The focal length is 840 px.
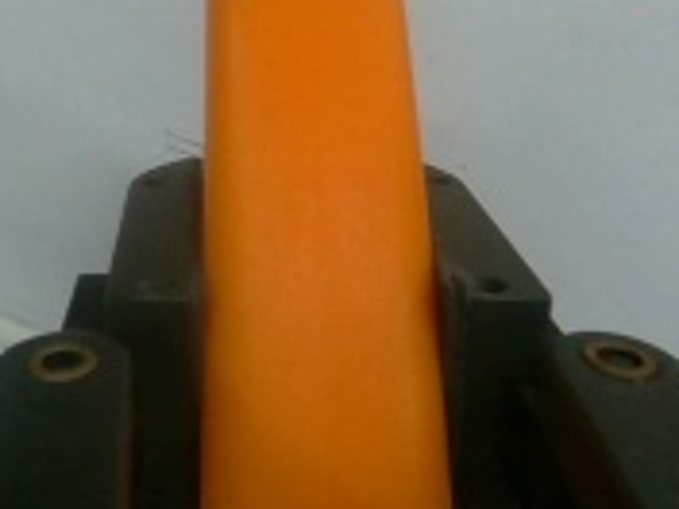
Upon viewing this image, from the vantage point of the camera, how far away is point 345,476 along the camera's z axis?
0.251 ft

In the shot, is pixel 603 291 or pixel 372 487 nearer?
pixel 372 487

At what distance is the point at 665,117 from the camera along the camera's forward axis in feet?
0.77

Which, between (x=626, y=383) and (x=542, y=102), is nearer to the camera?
(x=626, y=383)

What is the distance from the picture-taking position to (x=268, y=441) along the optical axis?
77 mm

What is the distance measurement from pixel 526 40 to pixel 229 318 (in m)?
0.18

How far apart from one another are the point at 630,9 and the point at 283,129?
0.19 m

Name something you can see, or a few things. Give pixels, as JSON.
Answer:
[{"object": "loose scrap", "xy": [1, 333]}]

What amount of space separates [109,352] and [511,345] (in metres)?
0.04

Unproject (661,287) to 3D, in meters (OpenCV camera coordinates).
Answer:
(0.075, 0.007, 0.212)

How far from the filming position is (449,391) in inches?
3.25

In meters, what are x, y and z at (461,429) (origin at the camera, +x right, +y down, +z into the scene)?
(0.011, 0.016, 0.083)

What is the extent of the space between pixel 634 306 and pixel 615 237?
0.72 inches

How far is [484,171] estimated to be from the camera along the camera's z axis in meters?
0.22

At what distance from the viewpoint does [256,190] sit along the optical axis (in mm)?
87

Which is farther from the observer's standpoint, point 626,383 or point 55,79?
point 55,79

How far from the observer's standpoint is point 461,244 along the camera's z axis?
3.49 inches

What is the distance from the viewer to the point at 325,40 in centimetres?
9.5
